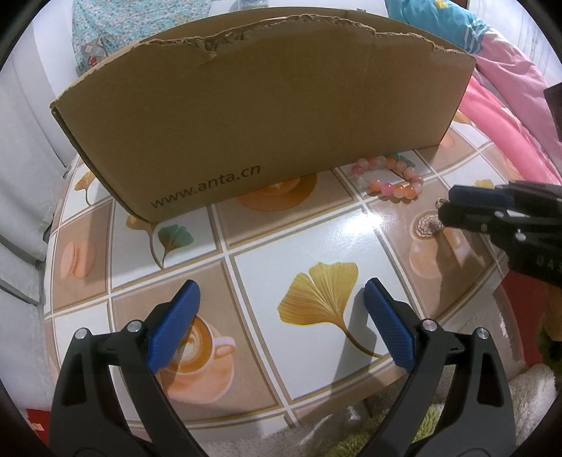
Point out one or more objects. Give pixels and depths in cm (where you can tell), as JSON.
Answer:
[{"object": "ring", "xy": [441, 202]}, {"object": "torn brown cardboard box", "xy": [267, 105], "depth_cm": 9.7}, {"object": "table", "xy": [316, 232], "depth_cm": 13.3}]

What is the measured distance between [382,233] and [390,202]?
1.13 inches

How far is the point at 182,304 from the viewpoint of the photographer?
0.294 ft

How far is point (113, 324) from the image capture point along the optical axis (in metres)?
0.100

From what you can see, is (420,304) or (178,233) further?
(178,233)

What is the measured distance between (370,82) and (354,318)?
0.136 m

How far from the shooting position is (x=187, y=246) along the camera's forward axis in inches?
5.13

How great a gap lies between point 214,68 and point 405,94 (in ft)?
0.403

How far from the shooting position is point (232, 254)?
127 millimetres

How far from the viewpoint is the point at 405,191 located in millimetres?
142

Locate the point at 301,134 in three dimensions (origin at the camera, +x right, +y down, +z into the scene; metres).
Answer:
(0.011, -0.053, 0.121)

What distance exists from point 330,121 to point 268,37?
0.066 m

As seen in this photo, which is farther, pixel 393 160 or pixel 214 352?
pixel 393 160

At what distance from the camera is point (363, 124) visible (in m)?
0.128

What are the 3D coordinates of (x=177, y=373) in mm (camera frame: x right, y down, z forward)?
(-60, 86, 90)

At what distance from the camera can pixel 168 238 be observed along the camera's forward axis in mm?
134

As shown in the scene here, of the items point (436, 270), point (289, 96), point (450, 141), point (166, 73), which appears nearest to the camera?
point (166, 73)

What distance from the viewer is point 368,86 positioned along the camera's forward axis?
0.101 m
